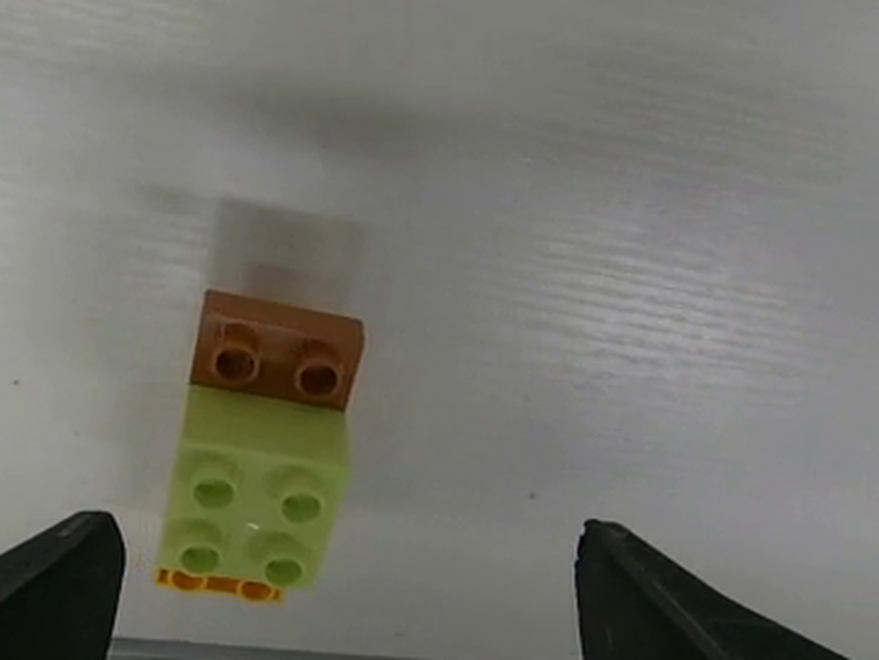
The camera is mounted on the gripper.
- Reading the photo row by row from the bottom, which of the orange lego at (259, 347) or the light green lego at (259, 483) would you reach first?
- The light green lego.
- Which side of the orange lego at (259, 347) would you tap to send it away from the middle of the picture, right or left?
- Right.
